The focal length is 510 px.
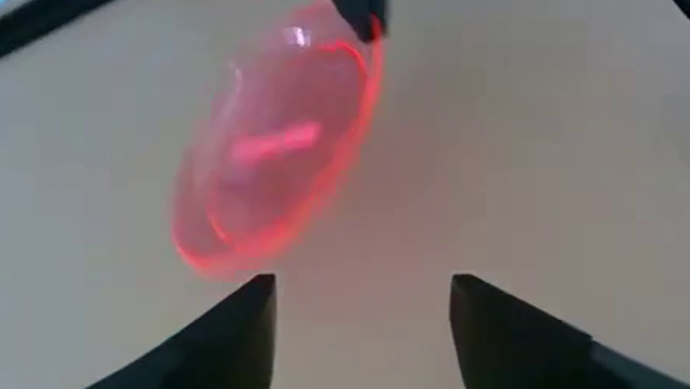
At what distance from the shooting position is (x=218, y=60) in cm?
43.8

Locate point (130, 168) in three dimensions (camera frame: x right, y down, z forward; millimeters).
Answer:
(-177, -21, 408)

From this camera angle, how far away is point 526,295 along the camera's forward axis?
251mm

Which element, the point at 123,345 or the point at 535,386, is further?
the point at 123,345

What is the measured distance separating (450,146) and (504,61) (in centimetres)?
6.9

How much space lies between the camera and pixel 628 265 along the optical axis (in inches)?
9.52

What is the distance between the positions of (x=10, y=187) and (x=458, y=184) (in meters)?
0.416

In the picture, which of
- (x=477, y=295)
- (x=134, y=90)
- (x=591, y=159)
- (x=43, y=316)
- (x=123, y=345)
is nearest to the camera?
(x=477, y=295)

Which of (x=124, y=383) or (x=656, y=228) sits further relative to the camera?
(x=656, y=228)

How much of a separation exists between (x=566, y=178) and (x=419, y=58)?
0.134 metres

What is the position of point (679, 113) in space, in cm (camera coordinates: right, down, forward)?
(17.2, -4.1, 27.1)

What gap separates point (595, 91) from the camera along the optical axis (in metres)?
0.295

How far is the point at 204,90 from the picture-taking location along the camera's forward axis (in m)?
0.425

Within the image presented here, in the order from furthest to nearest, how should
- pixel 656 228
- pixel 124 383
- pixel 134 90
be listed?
pixel 134 90
pixel 656 228
pixel 124 383

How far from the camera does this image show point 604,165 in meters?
0.271

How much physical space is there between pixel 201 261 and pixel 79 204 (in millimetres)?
151

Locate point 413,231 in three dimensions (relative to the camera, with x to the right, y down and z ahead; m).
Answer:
(0.038, 0.021, 0.290)

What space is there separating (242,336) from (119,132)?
417 mm

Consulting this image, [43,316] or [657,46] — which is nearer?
[657,46]

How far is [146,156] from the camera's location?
40.9 cm

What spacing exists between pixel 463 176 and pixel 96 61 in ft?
1.367

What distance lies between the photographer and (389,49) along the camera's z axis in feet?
1.217

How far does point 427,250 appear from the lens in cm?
28.1
